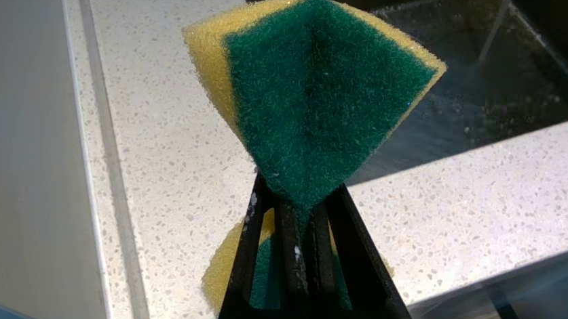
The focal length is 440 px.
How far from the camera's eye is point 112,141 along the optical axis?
0.350m

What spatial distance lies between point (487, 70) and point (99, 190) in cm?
57.8

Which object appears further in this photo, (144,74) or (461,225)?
(144,74)

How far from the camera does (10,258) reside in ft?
0.540

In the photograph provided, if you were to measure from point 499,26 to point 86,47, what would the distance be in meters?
0.603

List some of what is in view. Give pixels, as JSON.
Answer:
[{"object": "yellow-and-green sponge", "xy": [311, 91]}]

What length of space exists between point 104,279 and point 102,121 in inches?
5.29

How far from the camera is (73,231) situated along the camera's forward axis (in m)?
0.241

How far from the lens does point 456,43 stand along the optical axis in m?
0.685

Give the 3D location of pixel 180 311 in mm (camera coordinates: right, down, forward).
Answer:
(-71, 104, 290)

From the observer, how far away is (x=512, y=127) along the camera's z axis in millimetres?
606

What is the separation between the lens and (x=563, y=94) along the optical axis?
25.51 inches

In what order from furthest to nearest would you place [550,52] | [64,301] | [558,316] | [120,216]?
[558,316] → [550,52] → [120,216] → [64,301]

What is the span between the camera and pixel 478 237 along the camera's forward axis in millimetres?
324

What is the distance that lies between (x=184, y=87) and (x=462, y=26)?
492 mm

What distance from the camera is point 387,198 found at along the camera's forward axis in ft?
1.107

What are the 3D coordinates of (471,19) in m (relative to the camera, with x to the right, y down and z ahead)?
(0.287, -0.214, 0.709)

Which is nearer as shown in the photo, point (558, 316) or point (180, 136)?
point (180, 136)
